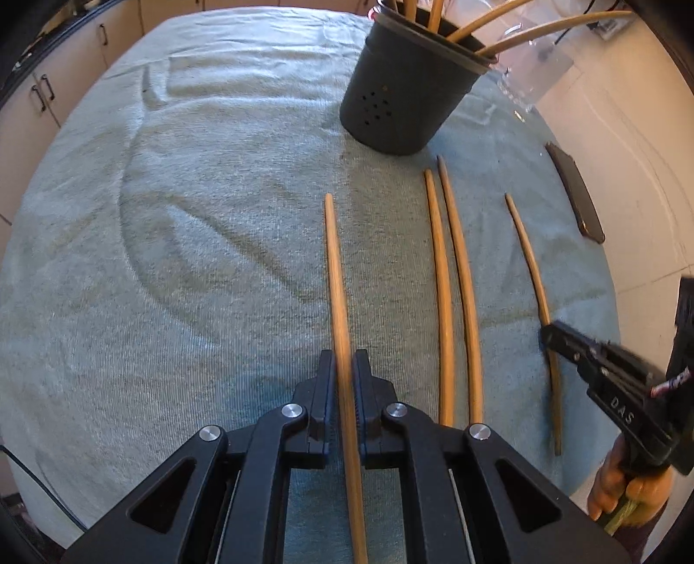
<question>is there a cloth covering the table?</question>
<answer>yes, a bluish cloth is spread over it.</answer>
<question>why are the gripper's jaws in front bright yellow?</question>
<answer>they're actually black, not yellow.</answer>
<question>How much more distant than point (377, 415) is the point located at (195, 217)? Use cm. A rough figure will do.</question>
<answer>6 cm</answer>
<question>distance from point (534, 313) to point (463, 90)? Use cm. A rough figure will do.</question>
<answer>17 cm</answer>
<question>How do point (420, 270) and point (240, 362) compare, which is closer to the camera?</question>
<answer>Point (240, 362)</answer>
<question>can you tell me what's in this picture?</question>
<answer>a black gripper is over a wooden stick on a cloth-covered table, with more sticks lying nearby and in a dark container, and another gripper held by a hand on the right.</answer>
